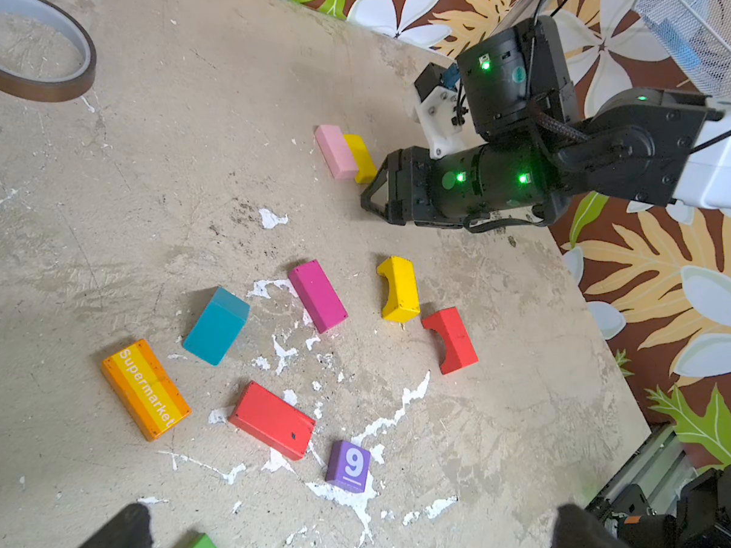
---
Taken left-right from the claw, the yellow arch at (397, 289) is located 5 centimetres right.
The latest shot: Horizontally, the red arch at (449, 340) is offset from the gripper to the right.
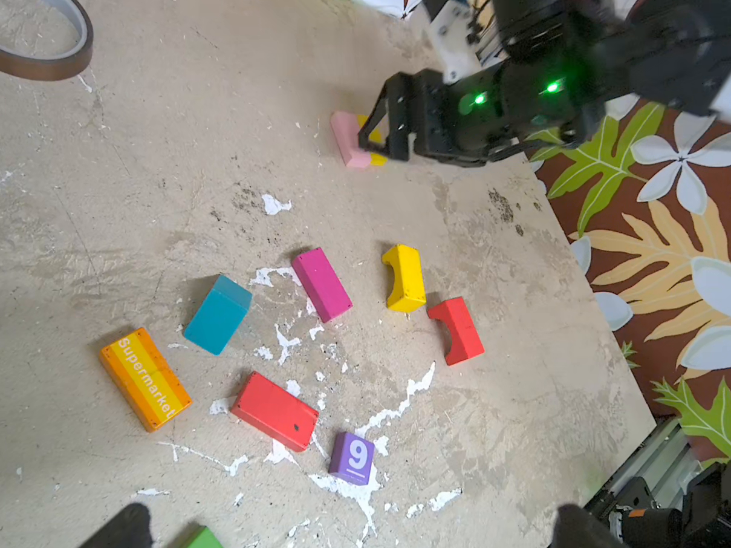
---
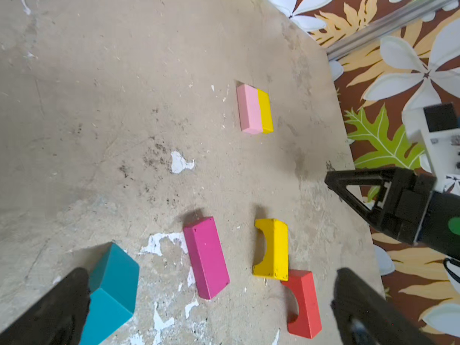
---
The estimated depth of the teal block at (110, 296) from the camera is 15 centimetres.
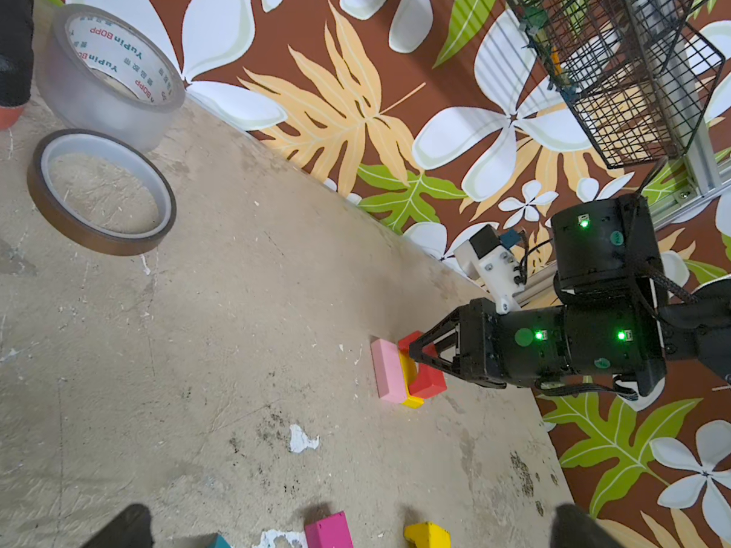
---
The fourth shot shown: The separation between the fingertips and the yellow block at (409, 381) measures 36 centimetres.
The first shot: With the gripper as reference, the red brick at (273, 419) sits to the left.
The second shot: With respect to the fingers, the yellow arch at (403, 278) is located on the right.
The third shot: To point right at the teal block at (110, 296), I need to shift 6 centimetres left and 6 centimetres down.
